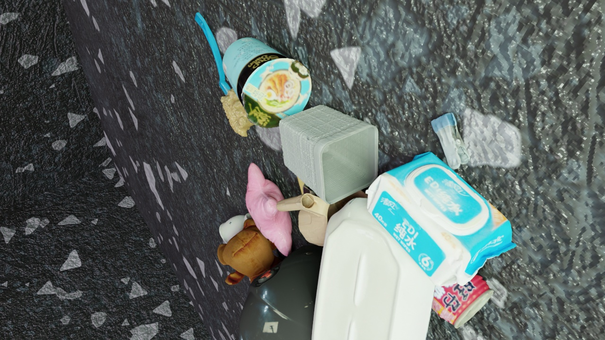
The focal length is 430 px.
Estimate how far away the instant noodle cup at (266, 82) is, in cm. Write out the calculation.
Edges: (233, 42), (278, 125)
Actual size ≈ 14.2 cm
Size in pixels = √((278 - 233)² + (125 - 42)²) = 94 px
Distance = focal length × actual size / size in pixels = 430 × 14.2 / 94 = 65.0 cm
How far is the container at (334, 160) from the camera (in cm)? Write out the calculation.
Edges: (282, 152), (378, 152)
Actual size ≈ 13.0 cm
Size in pixels = 378 - 282 = 96 px
Distance = focal length × actual size / size in pixels = 430 × 13.0 / 96 = 58.2 cm
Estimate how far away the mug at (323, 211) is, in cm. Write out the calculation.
Edges: (276, 206), (366, 194)
Actual size ≈ 13.3 cm
Size in pixels = √((366 - 276)² + (206 - 194)²) = 91 px
Distance = focal length × actual size / size in pixels = 430 × 13.3 / 91 = 62.8 cm
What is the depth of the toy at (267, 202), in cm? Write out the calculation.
Edges: (248, 171), (291, 249)
Actual size ≈ 17.9 cm
Size in pixels = √((291 - 248)² + (249 - 171)²) = 89 px
Distance = focal length × actual size / size in pixels = 430 × 17.9 / 89 = 86.5 cm
